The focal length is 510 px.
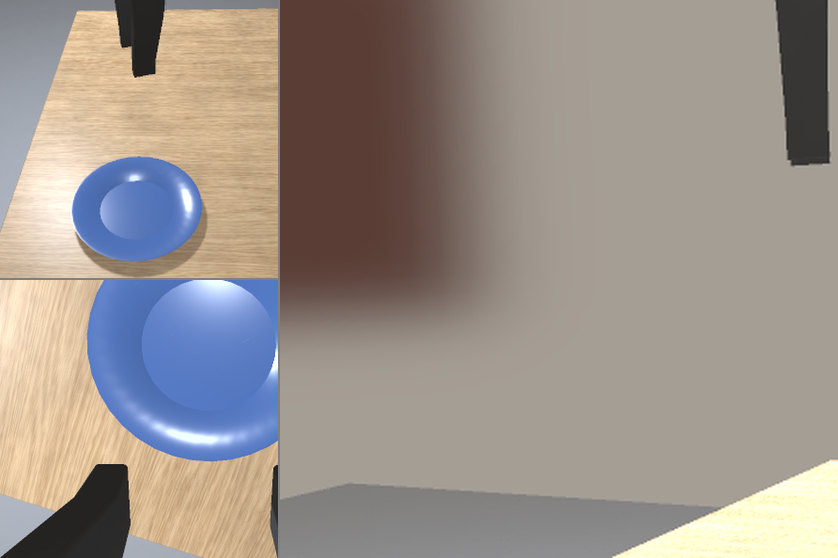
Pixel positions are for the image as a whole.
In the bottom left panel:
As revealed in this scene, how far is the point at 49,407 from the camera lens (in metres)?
0.427

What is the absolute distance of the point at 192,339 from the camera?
15.12 inches

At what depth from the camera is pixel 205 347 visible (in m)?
0.385

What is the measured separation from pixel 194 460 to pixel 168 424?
0.142 ft

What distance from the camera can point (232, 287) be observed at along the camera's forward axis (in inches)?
14.38

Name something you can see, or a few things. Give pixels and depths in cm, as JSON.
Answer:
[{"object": "plate", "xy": [209, 346], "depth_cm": 38.4}]

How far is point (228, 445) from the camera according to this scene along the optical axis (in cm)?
40.1

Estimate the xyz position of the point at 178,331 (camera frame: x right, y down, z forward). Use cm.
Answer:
(3.0, -6.6, 38.3)

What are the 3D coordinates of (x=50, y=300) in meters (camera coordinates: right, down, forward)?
(-0.066, -0.089, 0.395)

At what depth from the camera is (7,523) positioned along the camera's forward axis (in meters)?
1.548

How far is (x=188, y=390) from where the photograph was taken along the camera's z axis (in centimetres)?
39.9

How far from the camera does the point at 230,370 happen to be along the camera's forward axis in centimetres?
38.8
